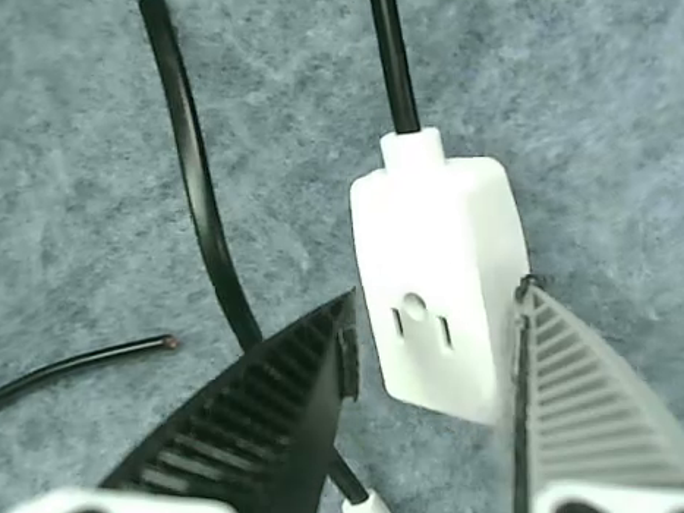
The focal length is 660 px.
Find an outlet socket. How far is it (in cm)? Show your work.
Location: (438, 289)
Edges: (419, 132), (471, 421)
Span in pixels = sqrt((471 - 419)**2 + (421 - 132)**2) = 294 px
Actual span ~ 5.3 cm
Depth = focal length * actual span / span in pixels = 660 * 5.3 / 294 = 11.9 cm
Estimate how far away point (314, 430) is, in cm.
10.4
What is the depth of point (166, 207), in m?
0.147
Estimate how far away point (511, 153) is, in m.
0.138
